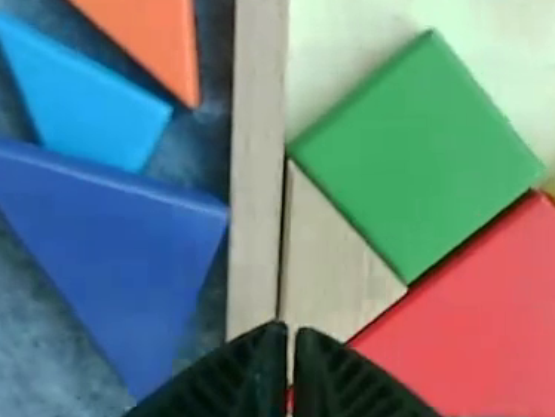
Query: What is the distance between the camera and the dark-blue triangle at (101, 238)? Tell me briefly.
Result: 120 millimeters from the camera.
Query: Estimate the distance from the camera to the spot at pixel (337, 367). Tell me briefly.
Result: The spot at pixel (337, 367) sits about 111 millimeters away.
Query: Camera distance of the red triangle at (536, 336)? Tell me briefly.
Result: Maybe 130 millimeters.
Query: What depth does the camera see the green square at (414, 150) at? Tell me briefly.
Result: Roughly 122 millimeters.
Query: Measure the red triangle at (536, 336) to the green square at (414, 150), straight line. Tell me briefly.
Result: It comes to 45 millimeters.
